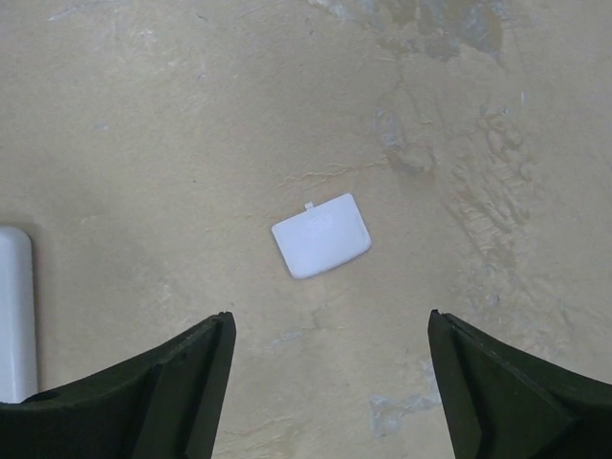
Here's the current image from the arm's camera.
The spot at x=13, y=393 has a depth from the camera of 222 mm.
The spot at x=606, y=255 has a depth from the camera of 251 mm.
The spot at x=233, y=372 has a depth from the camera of 246 mm.
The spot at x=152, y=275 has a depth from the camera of 236 mm.
